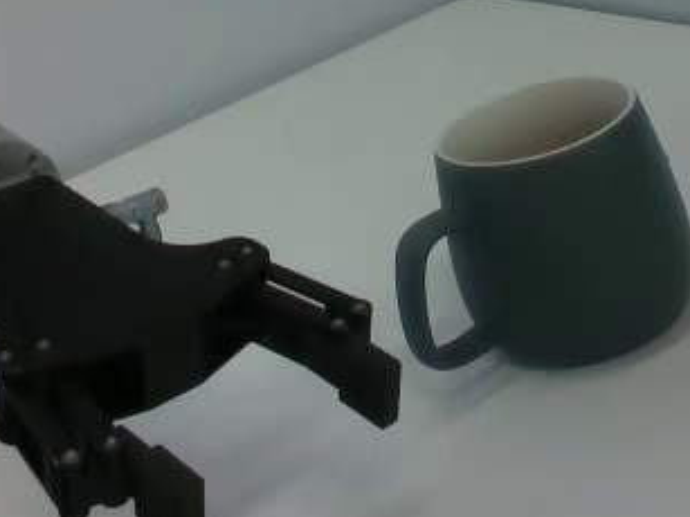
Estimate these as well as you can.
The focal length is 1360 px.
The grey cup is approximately 10 centimetres in width.
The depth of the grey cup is 48 centimetres.
